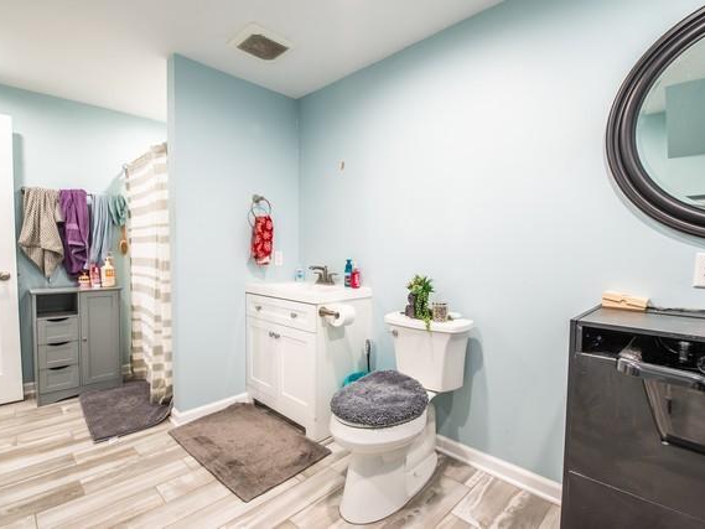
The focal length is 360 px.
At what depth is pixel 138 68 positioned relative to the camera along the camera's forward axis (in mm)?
2378

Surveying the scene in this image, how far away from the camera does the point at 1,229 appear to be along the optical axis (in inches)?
97.4

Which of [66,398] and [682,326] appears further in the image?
[66,398]

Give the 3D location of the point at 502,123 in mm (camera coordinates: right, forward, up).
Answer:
(730, 1754, 690)

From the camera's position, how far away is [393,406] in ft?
4.87

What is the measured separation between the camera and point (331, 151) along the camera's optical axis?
2596 millimetres

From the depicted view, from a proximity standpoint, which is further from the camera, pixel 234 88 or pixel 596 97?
pixel 234 88

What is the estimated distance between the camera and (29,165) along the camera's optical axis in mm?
2697

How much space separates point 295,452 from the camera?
1968 mm

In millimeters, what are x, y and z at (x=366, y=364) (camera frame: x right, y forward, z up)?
(87, 2333, -657)

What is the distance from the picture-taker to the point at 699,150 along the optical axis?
1.31 meters

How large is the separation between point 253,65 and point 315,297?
5.25 feet

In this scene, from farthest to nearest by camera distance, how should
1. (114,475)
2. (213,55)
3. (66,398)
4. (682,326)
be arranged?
(66,398)
(213,55)
(114,475)
(682,326)

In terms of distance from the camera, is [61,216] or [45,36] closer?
[45,36]

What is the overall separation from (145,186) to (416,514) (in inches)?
106

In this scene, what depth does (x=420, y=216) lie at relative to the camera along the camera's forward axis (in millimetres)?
2074

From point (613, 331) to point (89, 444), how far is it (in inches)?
104

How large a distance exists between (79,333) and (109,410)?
26.9 inches

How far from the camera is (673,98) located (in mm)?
1350

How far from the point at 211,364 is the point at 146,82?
2109mm

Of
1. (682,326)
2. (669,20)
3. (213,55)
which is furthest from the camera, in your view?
(213,55)

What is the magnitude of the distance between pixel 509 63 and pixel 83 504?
9.24 feet

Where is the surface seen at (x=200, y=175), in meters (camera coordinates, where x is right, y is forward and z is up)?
(-1.01, 2.33, 0.59)
